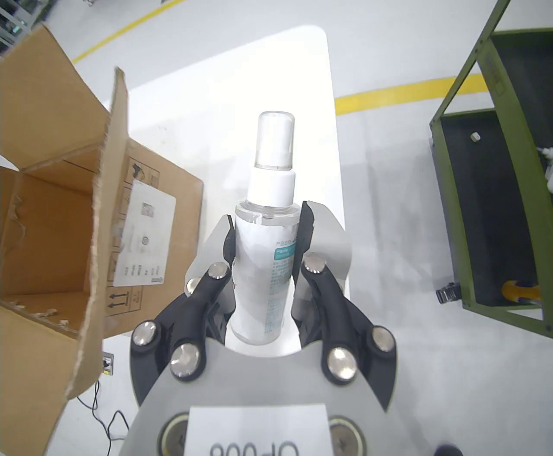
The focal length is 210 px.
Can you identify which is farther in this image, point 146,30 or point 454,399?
point 146,30

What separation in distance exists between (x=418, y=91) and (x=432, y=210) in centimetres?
54.9

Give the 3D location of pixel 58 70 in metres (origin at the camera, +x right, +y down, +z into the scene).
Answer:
(-0.208, -0.150, 0.185)

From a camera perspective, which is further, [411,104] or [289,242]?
[411,104]

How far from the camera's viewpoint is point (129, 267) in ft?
0.817

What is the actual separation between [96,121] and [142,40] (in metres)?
2.174

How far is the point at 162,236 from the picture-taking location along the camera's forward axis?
11.65 inches

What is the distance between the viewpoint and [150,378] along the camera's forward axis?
0.058 meters

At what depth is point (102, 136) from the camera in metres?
0.249

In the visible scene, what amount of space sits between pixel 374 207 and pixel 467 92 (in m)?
0.666

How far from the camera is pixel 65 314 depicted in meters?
0.288

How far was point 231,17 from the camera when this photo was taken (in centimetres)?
135.0

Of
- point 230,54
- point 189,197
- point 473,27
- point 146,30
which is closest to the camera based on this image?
point 189,197

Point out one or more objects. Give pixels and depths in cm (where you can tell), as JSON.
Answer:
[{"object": "clear spray bottle", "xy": [270, 208]}, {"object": "green cart", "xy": [487, 208], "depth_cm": 61.2}]

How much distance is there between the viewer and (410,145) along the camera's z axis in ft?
2.758

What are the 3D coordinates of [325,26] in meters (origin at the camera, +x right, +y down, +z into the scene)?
(0.325, -1.094, 1.097)

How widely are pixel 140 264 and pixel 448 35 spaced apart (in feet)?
5.002

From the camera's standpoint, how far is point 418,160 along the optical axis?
821 millimetres
